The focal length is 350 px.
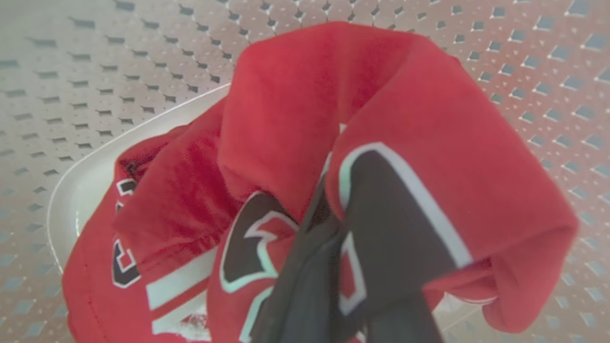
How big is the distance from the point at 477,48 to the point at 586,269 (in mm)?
123

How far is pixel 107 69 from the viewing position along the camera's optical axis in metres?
0.147

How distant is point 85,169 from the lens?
8.58 inches

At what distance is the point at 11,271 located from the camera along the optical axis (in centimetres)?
18.4

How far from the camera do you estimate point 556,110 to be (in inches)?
5.52

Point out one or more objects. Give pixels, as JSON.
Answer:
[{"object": "jersey", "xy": [414, 119]}]

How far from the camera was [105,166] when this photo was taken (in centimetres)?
22.0

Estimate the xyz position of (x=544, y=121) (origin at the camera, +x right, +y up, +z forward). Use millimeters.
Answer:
(113, 23, 148)

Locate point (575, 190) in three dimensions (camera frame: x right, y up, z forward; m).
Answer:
(0.128, -0.009, 0.148)

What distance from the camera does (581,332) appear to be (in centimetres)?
15.3

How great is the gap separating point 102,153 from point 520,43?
0.227m

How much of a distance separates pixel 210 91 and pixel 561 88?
0.172 meters

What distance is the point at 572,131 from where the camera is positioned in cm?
13.9

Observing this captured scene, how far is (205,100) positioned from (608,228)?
0.695 feet

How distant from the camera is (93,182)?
22.1 cm
